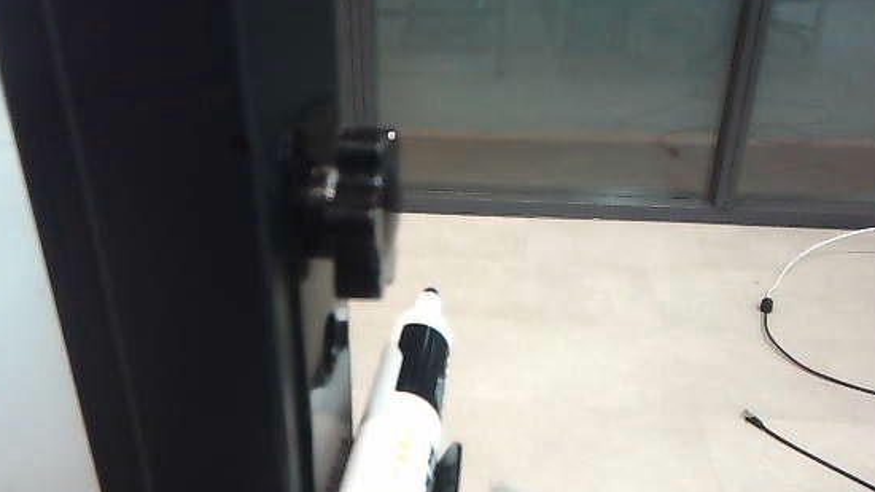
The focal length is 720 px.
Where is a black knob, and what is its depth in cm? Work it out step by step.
Position in the image: (355, 190)
Opposite edges: (354, 128), (354, 296)
Size in the image = 296 - 128 = 168 px
Real size ≈ 2.2 cm
Distance from the camera = focal length · real size / size in the image = 720 · 2.2 / 168 = 9.4 cm
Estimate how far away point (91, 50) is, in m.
0.073
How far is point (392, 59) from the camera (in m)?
2.124
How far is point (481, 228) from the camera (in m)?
2.214
